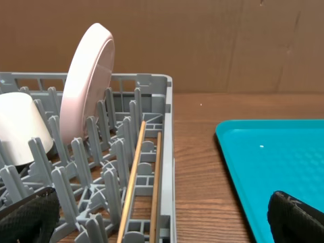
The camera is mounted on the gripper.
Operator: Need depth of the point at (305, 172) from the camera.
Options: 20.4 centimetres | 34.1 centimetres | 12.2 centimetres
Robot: 34.1 centimetres
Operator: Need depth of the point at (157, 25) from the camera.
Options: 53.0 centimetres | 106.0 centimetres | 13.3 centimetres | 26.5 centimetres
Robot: 53.0 centimetres
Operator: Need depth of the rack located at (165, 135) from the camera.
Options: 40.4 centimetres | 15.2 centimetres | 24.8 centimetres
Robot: 24.8 centimetres
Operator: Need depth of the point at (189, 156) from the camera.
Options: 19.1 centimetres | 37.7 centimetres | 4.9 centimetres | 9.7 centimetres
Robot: 37.7 centimetres
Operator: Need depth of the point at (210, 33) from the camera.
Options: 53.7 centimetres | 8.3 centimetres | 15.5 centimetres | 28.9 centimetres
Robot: 53.7 centimetres
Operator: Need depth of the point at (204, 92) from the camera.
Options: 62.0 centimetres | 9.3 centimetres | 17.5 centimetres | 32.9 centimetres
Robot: 62.0 centimetres
